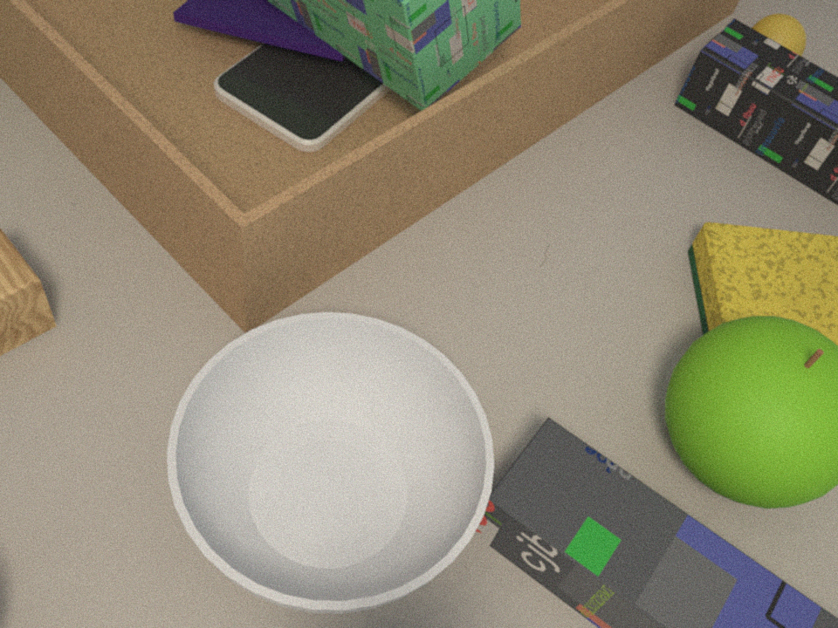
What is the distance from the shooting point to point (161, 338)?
15.65 inches

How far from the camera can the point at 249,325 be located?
40.1 cm

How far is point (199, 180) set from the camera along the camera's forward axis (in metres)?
0.354

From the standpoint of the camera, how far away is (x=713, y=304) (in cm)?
42.9

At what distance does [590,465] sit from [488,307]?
108mm

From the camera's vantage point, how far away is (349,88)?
19.19 inches

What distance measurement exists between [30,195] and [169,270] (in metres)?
0.081

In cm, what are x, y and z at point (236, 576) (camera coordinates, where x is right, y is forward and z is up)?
(-6.0, 29.8, -8.7)

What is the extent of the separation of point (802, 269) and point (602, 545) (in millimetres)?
194

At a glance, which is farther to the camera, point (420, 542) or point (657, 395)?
point (657, 395)

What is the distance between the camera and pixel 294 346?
36.7 cm

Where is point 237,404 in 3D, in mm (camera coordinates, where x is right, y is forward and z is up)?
(-73, 361, -36)

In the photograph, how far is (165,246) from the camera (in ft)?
1.384

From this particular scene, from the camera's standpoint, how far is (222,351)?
1.134 feet

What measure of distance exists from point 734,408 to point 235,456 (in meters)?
0.196

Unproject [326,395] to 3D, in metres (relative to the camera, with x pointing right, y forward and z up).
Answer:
(-0.039, 0.380, -0.034)

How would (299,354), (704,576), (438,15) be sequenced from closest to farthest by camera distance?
(704,576), (299,354), (438,15)

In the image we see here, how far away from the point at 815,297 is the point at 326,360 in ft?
0.777

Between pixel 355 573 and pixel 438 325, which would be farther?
pixel 438 325

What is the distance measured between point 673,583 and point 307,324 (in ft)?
0.557

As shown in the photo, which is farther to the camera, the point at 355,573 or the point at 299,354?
the point at 299,354

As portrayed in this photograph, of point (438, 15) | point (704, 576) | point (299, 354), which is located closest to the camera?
point (704, 576)

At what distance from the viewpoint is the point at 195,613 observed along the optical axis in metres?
0.334
